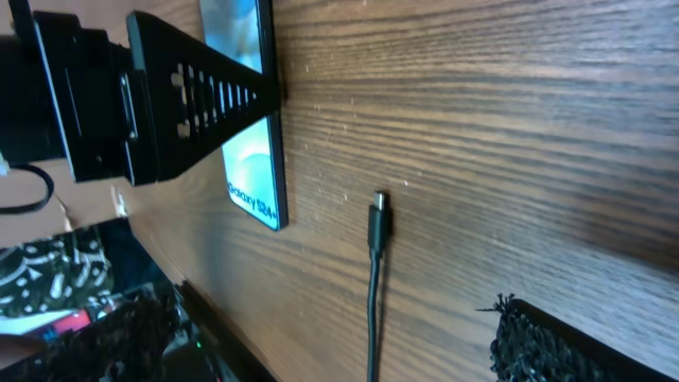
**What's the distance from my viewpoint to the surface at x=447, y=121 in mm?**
Around 129 mm.

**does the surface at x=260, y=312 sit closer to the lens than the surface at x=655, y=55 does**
No.

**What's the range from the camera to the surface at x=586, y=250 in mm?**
Around 107 mm.

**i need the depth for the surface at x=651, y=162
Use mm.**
Around 89 mm.

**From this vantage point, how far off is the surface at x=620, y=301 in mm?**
Around 104 mm.

